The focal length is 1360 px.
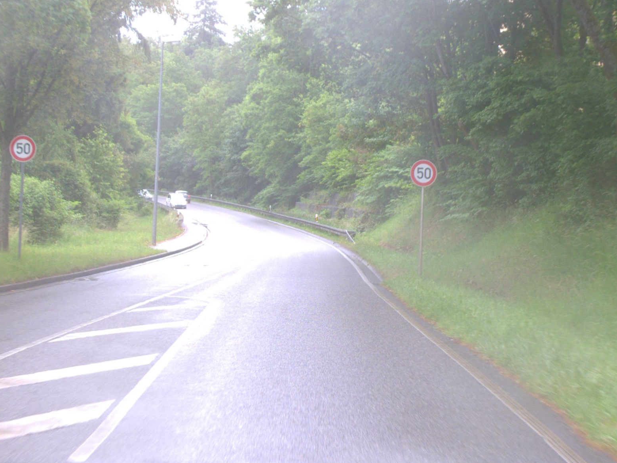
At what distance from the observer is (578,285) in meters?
27.2

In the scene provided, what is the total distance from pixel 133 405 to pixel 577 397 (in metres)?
3.47

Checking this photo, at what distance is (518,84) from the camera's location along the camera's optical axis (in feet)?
141

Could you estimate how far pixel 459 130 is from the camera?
53.8m

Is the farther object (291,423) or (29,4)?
(29,4)

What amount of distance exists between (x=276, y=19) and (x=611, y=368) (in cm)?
4614

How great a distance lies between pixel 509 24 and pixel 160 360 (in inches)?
1428

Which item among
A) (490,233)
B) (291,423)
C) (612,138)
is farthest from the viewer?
(490,233)

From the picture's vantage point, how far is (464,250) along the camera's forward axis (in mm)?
46436

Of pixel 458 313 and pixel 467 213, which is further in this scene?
pixel 467 213

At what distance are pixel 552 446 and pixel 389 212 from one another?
2532 inches

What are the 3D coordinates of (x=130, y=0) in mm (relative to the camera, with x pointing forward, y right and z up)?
(36822, -4835, 6231)

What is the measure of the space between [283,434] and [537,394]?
3012 millimetres

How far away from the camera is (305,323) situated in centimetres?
1899

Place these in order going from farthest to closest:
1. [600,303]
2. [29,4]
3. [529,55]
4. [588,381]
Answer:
[529,55], [29,4], [600,303], [588,381]

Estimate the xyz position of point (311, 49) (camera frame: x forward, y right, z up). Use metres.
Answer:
(56.26, 0.11, 7.52)

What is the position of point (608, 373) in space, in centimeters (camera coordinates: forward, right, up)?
(1128, 250, -117)

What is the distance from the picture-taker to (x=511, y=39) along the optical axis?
51672 mm

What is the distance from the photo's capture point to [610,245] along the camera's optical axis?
27988mm

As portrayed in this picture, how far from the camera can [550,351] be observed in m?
12.7

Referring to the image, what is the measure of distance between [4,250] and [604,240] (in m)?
15.1

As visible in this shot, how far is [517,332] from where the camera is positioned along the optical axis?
49.0 ft

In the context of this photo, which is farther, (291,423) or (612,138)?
(612,138)
